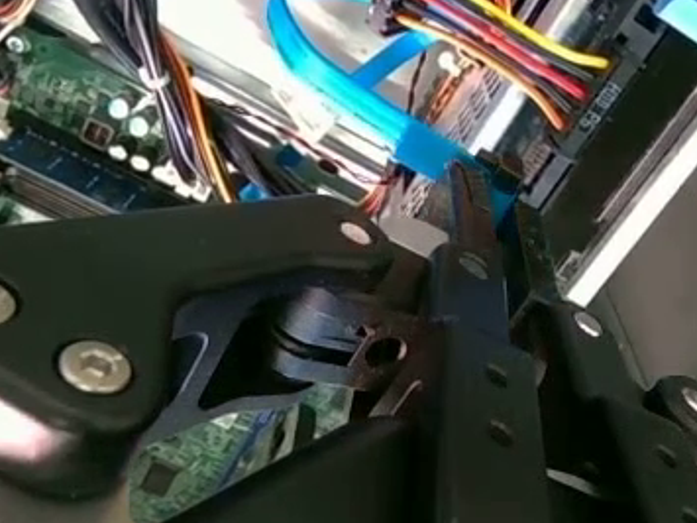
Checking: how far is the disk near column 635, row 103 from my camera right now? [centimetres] I'd say 16 centimetres.
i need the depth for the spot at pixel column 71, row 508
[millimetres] Around 73 millimetres.
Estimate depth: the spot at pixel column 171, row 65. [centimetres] Roughly 25 centimetres from the viewpoint.
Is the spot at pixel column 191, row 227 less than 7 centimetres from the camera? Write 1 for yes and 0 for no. 0
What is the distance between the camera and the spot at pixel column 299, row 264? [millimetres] I'd estimate 104 millimetres.
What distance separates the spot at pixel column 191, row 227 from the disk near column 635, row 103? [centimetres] That's roughly 10 centimetres.
